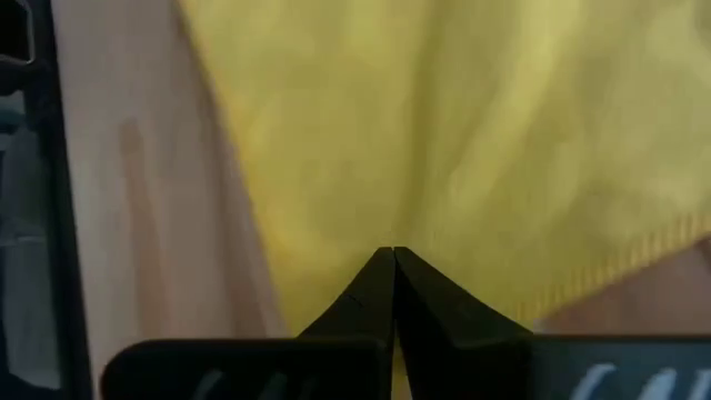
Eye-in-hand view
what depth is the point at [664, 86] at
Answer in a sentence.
The depth of the point at [664, 86] is 9.1 cm.
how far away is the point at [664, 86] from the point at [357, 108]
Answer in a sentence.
The Euclidean distance from the point at [357, 108] to the point at [664, 86] measures 8.5 cm.
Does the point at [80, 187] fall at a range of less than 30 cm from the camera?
Yes
